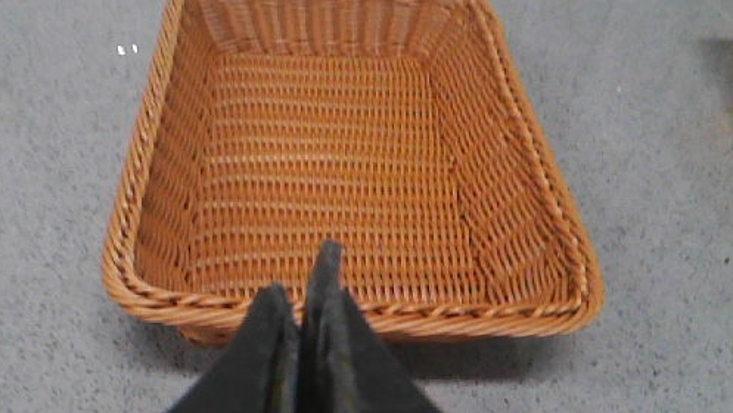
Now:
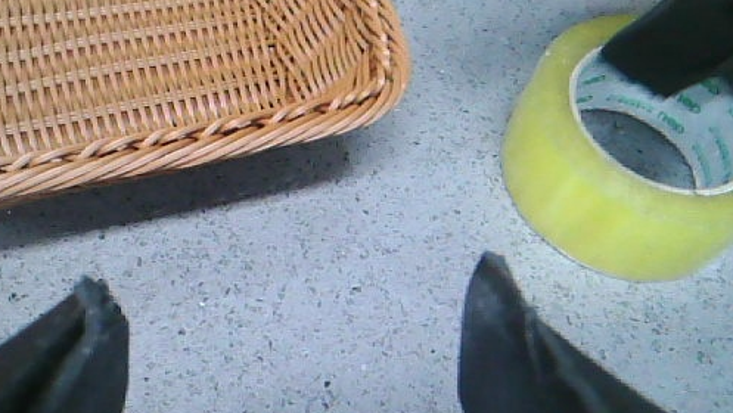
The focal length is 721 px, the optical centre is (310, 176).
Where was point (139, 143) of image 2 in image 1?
[383, 309]
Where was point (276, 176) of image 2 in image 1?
[468, 365]
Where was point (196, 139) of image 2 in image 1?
[426, 315]
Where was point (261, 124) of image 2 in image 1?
[477, 315]
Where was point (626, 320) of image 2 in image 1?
out of view
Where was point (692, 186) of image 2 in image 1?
out of view
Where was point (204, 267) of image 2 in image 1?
out of view
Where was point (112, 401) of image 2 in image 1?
on the gripper
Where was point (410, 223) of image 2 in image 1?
out of view
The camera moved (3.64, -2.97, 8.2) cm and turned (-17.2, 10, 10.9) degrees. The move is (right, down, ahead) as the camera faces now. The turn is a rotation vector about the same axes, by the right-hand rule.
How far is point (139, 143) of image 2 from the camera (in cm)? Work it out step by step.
In image 1: (383, 309)
Lens distortion: small
With the camera's turn undone = (383, 309) rotated by (17.2, -10, -10.9) degrees = (260, 87)
Disparity in x = 260 - 139 = 121 px
Pixels from centre = 260 - 310 = -50 px
Depth = (focal length * move right - pixels from centre * move ahead) / disparity = (721 * 3.64 - (-50) * 8.2) / 121 = (2624.44 - (-410)) / 121 = 3034.44 / 121 = 25.1 cm
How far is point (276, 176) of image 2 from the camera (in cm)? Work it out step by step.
In image 1: (468, 365)
Lens distortion: small
With the camera's turn undone = (468, 365) rotated by (17.2, -10, -10.9) degrees = (348, 124)
Disparity in x = 348 - 276 = 72 px
Pixels from centre = 348 - 310 = 38 px
Depth = (focal length * move right - pixels from centre * move ahead) / disparity = (721 * 3.64 - 38 * 8.2) / 72 = (2624.44 - 311.6) / 72 = 2312.84 / 72 = 32.1 cm
